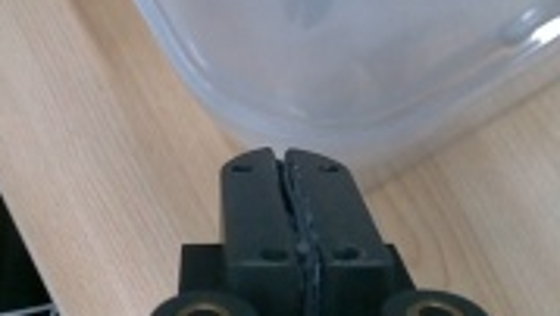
Can you tell how far the surface at (289, 226) is from the camera? Use a full sentence.
Answer: The range from the camera to the surface at (289, 226) is 9.1 centimetres.
Give me the range from the camera to the surface at (414, 242). Use a full sentence.
Answer: The depth at the surface at (414, 242) is 23.1 centimetres.
Tell me how far into the scene the surface at (514, 35) sits, measured from the camera. Use a full sentence.
Answer: In camera coordinates, the surface at (514, 35) has a depth of 24.1 centimetres.
Which object lies further away from the lens, the surface at (336, 92) or the surface at (1, 248)? Use a full sentence.
Answer: Out of the surface at (336, 92) and the surface at (1, 248), the one further from the camera is the surface at (1, 248).
Tell me how far into the scene the surface at (208, 286) sits, measured from the camera. Use a full sentence.
Answer: From the lens, the surface at (208, 286) is about 8.7 centimetres away.
How much distance separates the camera from the surface at (126, 92)? Use a full sentence.
Answer: The depth at the surface at (126, 92) is 24.8 centimetres.
In the actual world, the surface at (514, 35) is how far from the surface at (289, 226)? Use a full sentence.
Answer: In the real scene, the surface at (514, 35) and the surface at (289, 226) are separated by 17.8 centimetres, point to point.
